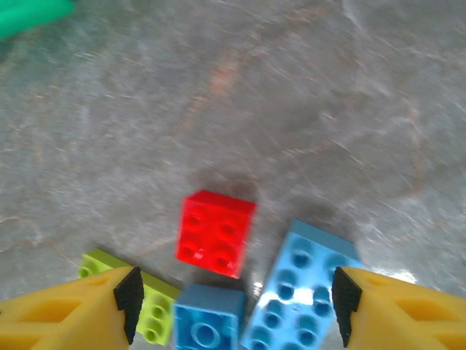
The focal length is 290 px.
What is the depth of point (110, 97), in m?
0.15
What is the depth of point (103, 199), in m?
0.17
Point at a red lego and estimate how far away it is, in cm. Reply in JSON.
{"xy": [215, 220], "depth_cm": 12.8}
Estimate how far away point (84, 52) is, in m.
0.15
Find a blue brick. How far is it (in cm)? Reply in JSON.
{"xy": [293, 313], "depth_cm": 12.6}
